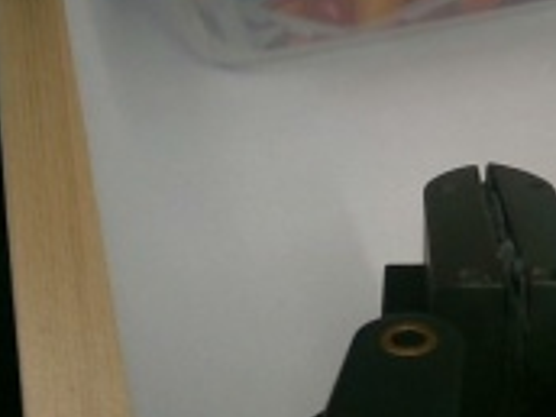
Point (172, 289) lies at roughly 183 millimetres from the camera.
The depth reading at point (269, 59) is 208 millimetres.
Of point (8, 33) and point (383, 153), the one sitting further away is point (8, 33).
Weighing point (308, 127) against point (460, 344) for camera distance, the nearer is point (460, 344).
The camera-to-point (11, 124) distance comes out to 220 millimetres.
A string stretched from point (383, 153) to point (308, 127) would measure 22 millimetres.
